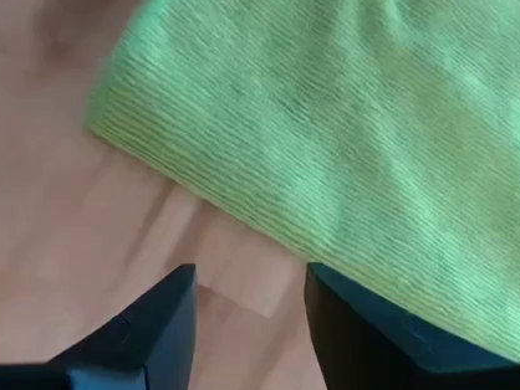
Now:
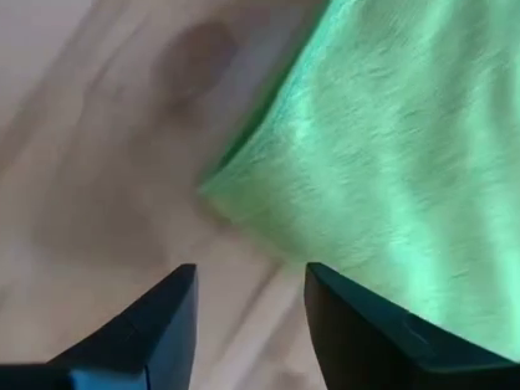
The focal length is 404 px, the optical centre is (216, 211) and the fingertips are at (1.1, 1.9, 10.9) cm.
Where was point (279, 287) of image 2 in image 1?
[173, 205]
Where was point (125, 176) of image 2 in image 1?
[16, 115]
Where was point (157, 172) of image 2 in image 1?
[45, 108]
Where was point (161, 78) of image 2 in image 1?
[40, 27]
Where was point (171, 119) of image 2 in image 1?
[53, 63]
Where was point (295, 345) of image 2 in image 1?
[198, 260]
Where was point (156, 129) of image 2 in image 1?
[40, 72]
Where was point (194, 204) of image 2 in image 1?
[81, 135]
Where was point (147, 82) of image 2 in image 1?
[28, 31]
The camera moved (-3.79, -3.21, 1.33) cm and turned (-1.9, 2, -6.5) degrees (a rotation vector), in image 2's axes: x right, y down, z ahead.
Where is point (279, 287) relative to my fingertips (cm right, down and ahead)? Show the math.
Same point in image 1: (173, 205)
Lens distortion: small
With the camera's turn undone = (173, 205) rotated by (1.9, -2, 6.5) degrees = (160, 186)
Parallax in x = 160 - 279 = -119 px
Pixels from centre = 160 - 216 = -56 px
Depth = (focal length * move right - pixels from centre * move ahead) / parallax = (404 * (-3.79) - (-56) * 1.33) / (-119) = (-1531.16 - (-74.48)) / (-119) = -1456.68 / (-119) = 12.2 cm
Right of the camera = (x - centre x) * depth / focal length = (279 - 216) * 12.2 / 404 = 1.9 cm
Down from the camera = (y - centre y) * depth / focal length = (287 - 211) * 12.2 / 404 = 2.3 cm
From the fingertips = (right, down, depth) - fingertips = (1.9, 2.3, 12.2) - (1.1, 1.9, 10.9) = (0.8, 0.4, 1.3) cm
Would closing now pinch that exact spot? maybe
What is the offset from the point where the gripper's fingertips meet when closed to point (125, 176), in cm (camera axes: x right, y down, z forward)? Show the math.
Same point in image 1: (16, 115)
Lens distortion: small
With the camera's turn undone = (16, 115) rotated by (1.9, -2, 6.5) degrees = (10, 75)
Parallax in x = 10 - 125 = -115 px
Pixels from centre = 10 - 216 = -206 px
Depth = (focal length * move right - pixels from centre * move ahead) / parallax = (404 * (-3.79) - (-206) * 1.33) / (-115) = (-1531.16 - (-273.98)) / (-115) = -1257.18 / (-115) = 10.9 cm
Right of the camera = (x - centre x) * depth / focal length = (125 - 216) * 10.9 / 404 = -2.5 cm
Down from the camera = (y - centre y) * depth / focal length = (176 - 211) * 10.9 / 404 = -0.9 cm
From the fingertips = (right, down, depth) - fingertips = (-2.5, -0.9, 10.9) - (1.1, 1.9, 10.9) = (-3.6, -2.8, 0.0) cm
Would closing now pinch that exact spot? no
